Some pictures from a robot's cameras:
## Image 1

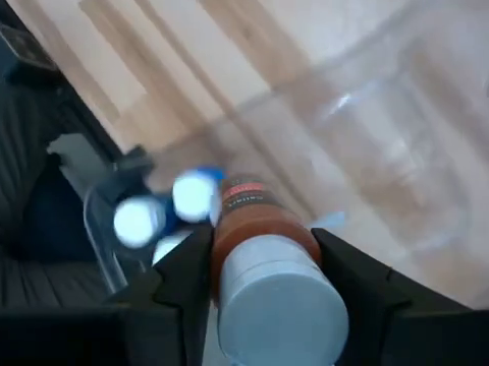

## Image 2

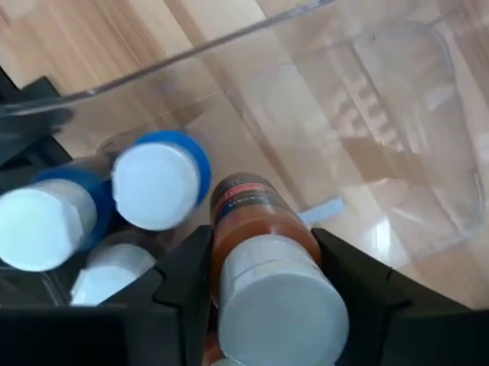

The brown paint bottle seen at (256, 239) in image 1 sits 8.1 centimeters from the camera.
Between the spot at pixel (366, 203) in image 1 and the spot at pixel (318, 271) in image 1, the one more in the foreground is the spot at pixel (318, 271) in image 1.
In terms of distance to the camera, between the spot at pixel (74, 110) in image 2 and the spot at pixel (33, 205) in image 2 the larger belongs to the spot at pixel (74, 110) in image 2.
